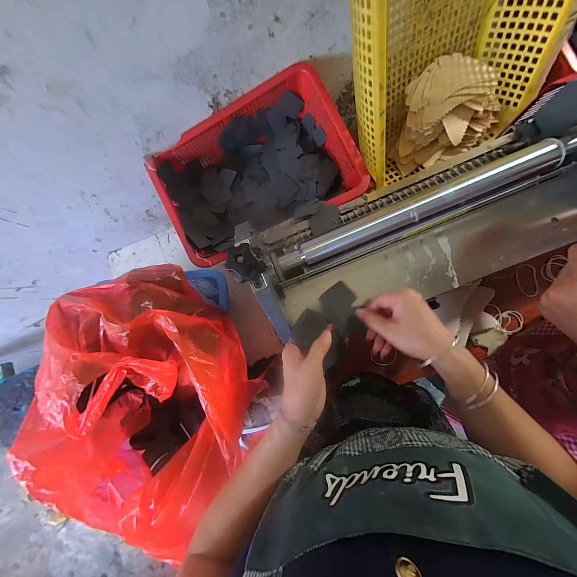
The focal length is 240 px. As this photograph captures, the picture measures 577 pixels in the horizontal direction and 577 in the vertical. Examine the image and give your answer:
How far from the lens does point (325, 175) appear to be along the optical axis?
1.714 ft

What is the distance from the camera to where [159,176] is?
1.736 ft

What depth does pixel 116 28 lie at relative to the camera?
333 millimetres

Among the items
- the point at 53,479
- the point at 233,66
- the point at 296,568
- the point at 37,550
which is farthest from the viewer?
the point at 37,550

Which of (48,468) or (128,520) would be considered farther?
(48,468)

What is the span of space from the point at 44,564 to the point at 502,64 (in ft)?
9.835

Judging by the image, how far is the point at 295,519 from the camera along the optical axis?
19.0cm

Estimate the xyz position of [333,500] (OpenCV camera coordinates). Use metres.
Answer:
(0.035, 0.165, 0.190)

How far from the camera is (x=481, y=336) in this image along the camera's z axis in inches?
21.15

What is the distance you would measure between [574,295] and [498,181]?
0.615 feet

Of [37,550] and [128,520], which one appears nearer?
[128,520]

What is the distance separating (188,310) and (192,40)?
43.2cm

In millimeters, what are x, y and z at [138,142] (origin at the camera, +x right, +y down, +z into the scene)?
(-305, -297, 494)

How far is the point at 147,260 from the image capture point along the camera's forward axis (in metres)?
0.656

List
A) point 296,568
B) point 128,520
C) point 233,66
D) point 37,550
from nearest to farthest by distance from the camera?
point 296,568 → point 128,520 → point 233,66 → point 37,550

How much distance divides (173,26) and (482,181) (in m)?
0.502

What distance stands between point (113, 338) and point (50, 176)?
0.379m

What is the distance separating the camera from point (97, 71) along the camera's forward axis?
1.213ft

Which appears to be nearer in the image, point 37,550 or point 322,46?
point 322,46

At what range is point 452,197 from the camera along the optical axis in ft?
1.133

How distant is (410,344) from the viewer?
286 millimetres

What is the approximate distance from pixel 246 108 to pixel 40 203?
48.7 centimetres

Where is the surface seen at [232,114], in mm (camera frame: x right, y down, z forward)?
(-118, -366, 512)
